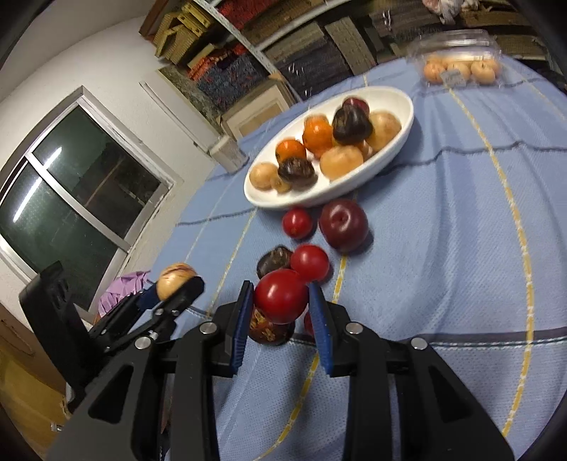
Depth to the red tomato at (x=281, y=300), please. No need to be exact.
Its depth is about 112 mm.
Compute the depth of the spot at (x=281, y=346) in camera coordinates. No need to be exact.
Somewhere near 161 mm.
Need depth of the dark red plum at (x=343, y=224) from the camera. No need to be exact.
Roughly 153 mm from the viewpoint.
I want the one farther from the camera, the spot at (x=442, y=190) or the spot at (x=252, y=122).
The spot at (x=252, y=122) lies farther out.
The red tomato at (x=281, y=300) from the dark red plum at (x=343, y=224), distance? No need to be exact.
It's about 74 mm.
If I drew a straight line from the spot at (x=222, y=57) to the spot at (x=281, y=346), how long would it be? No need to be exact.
I'd say 1875 mm.
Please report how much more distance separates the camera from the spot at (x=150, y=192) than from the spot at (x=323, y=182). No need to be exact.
by 1083 mm
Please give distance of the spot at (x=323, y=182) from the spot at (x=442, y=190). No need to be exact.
That's roughly 134 mm.
